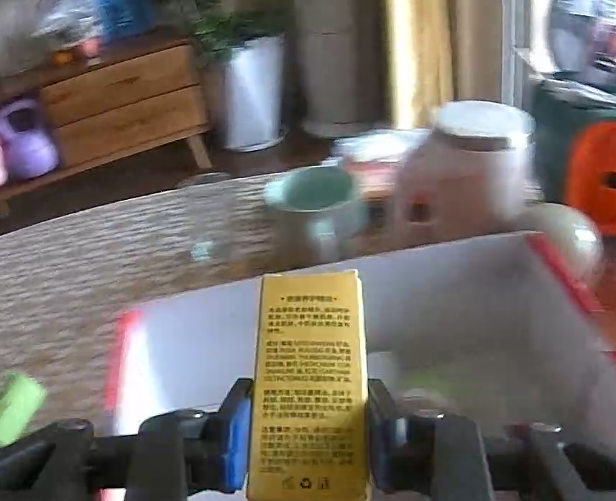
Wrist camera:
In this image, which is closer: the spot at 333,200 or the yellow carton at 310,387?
The yellow carton at 310,387.
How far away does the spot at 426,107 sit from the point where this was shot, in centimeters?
165.9 centimeters.
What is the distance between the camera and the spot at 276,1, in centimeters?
175.6 centimeters.
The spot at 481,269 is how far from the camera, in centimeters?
34.1 centimeters.
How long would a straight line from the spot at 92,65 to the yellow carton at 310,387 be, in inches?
65.9 inches.
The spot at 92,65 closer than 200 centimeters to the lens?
Yes.
